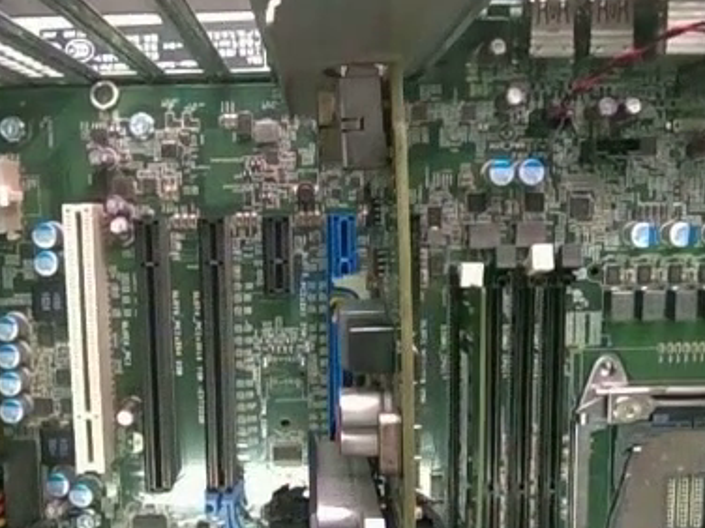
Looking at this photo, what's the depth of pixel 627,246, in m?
Depth: 0.246 m.

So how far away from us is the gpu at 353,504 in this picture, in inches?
Around 4.9 in.

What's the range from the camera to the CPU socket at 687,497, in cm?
I'd estimate 25.3 cm.

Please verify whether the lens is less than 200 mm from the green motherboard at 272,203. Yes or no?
no

